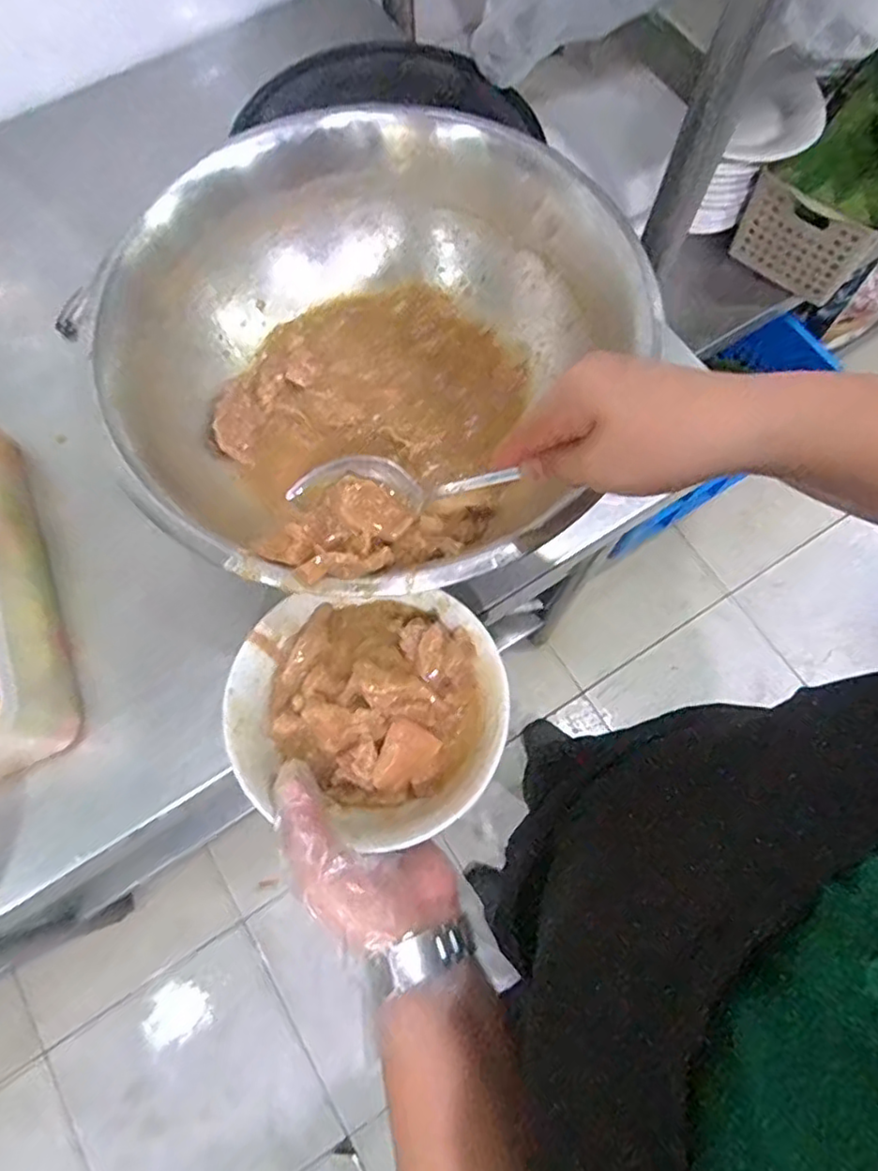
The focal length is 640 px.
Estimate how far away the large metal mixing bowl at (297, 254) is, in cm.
46.4
